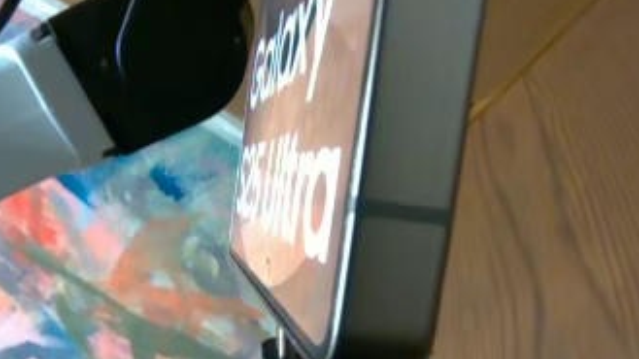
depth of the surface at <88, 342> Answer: 118.7cm
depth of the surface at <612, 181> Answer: 51.3cm
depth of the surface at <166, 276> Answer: 106.4cm
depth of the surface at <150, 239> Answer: 102.3cm
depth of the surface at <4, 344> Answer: 122.3cm
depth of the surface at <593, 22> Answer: 69.9cm
